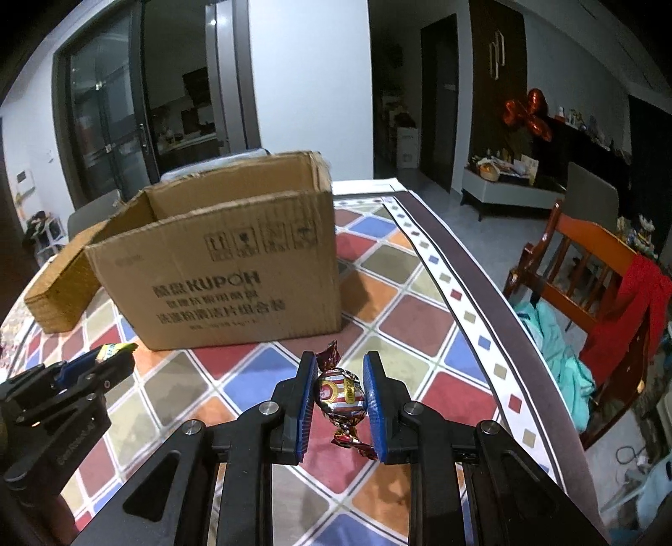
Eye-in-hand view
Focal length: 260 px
Query: the camera and pixel (474, 197) more than 1.5 metres apart? (Y/N)
Result: Y.
Query: How far does the camera sit from the foil candy @ (340, 395)? Reply in plain English.
Result: 0.10 metres from the camera.
Query: What's the camera's distance to pixel (212, 216)? Reply in plain English.
Result: Approximately 0.16 metres.
Query: From this vantage point, how far off is pixel (406, 182)? Reply in plain English.
Result: Somewhere near 2.78 metres.
Query: depth from camera for pixel (402, 157)
Reply in plain English.
Result: The camera is 3.11 metres from pixel (402, 157).
